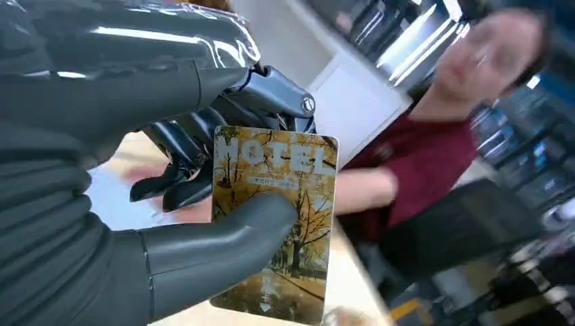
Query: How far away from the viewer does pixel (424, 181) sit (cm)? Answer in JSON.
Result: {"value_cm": 64.6}
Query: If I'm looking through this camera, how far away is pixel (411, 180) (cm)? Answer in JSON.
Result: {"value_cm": 64.3}
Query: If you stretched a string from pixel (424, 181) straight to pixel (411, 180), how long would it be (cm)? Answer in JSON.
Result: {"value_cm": 3.1}
